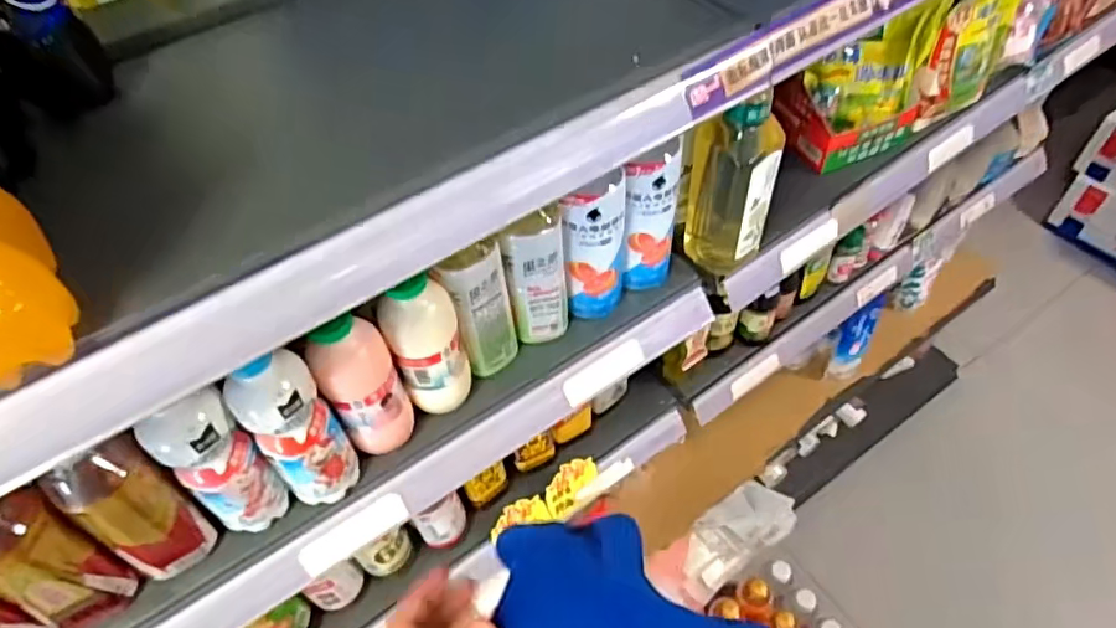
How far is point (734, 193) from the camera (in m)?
0.693
